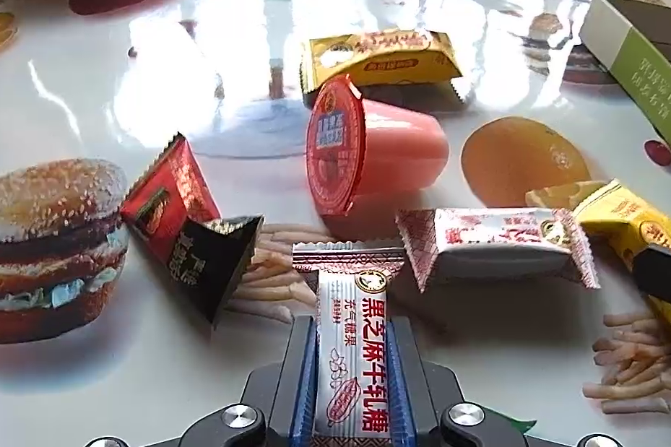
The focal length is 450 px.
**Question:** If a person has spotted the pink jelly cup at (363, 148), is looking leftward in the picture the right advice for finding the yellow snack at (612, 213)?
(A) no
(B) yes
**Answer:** A

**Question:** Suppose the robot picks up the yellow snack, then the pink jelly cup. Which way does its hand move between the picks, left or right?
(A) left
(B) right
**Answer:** A

